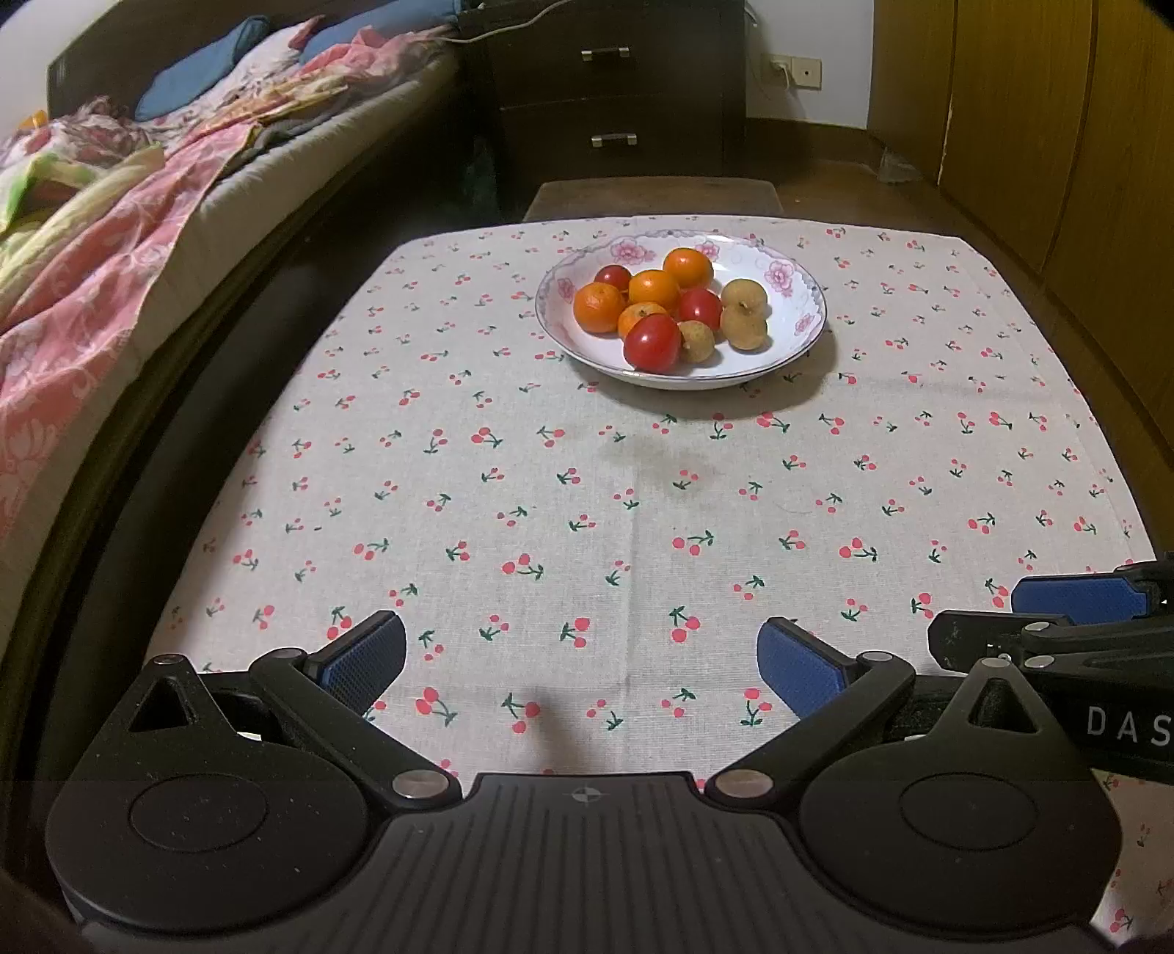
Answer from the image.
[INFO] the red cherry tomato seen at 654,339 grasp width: 0.03 metres.
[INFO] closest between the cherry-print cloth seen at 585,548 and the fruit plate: The cherry-print cloth.
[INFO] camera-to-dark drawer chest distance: 0.88 metres.
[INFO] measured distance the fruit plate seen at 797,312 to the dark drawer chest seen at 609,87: 0.89 metres.
